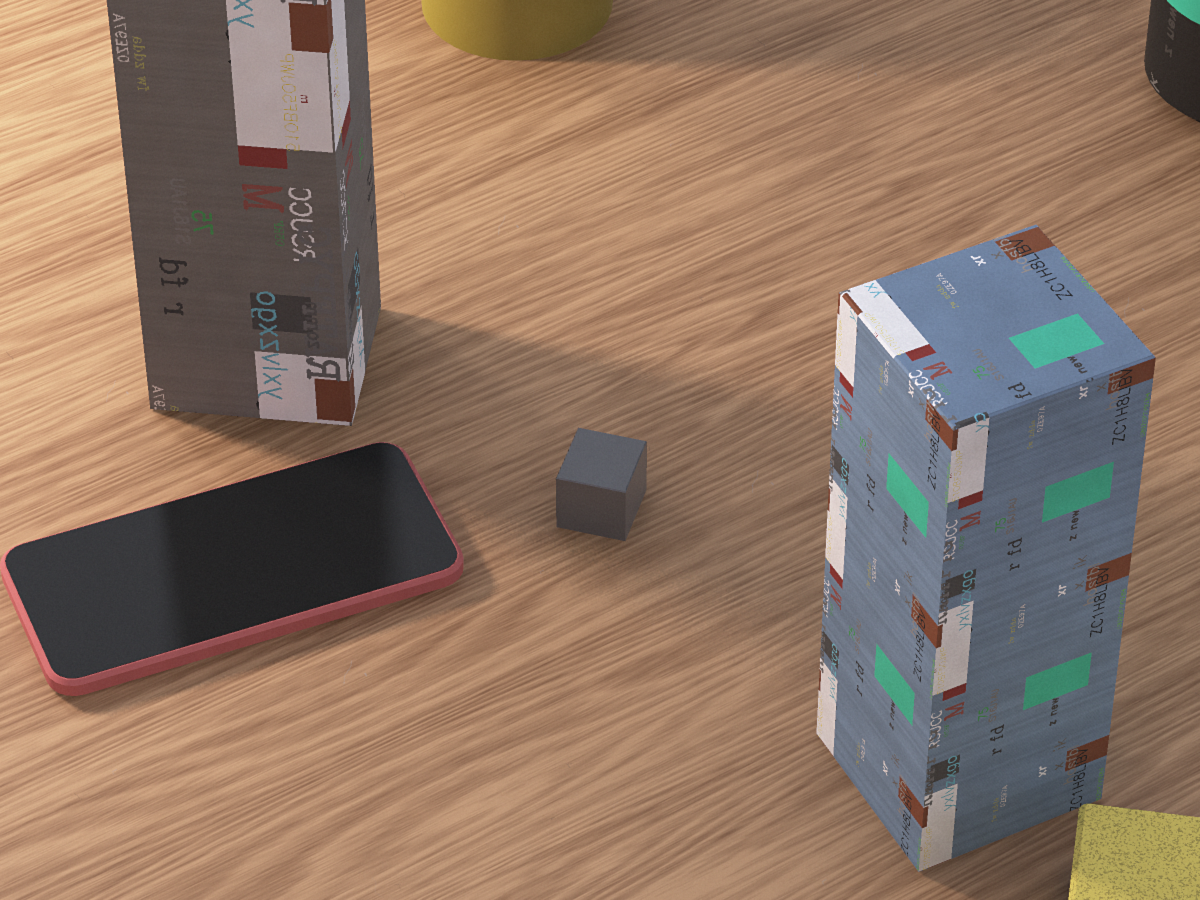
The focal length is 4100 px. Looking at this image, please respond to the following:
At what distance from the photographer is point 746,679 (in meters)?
1.404

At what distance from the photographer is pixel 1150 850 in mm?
1303

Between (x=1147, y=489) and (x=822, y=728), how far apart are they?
0.172 meters

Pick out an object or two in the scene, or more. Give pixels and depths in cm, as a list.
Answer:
- box (978, 541): 124.3 cm
- phone (229, 567): 143.2 cm

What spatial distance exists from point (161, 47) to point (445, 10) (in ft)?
0.924

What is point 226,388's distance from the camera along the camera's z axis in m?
1.490

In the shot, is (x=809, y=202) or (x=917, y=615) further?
(x=809, y=202)

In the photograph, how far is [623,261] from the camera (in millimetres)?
1562

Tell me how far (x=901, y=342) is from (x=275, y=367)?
0.324 meters

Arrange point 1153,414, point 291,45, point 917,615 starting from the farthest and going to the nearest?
point 1153,414 > point 291,45 > point 917,615

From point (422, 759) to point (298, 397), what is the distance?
173 mm

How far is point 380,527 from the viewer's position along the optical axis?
4.746 feet

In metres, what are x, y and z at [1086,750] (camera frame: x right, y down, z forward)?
(0.159, 0.098, 1.341)

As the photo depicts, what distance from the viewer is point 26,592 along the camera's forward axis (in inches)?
56.05

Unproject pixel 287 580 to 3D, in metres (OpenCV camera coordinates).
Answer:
(-0.109, 0.045, 1.428)

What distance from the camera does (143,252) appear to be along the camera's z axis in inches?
57.06

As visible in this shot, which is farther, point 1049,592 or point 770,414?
point 770,414

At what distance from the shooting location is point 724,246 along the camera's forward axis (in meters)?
1.568
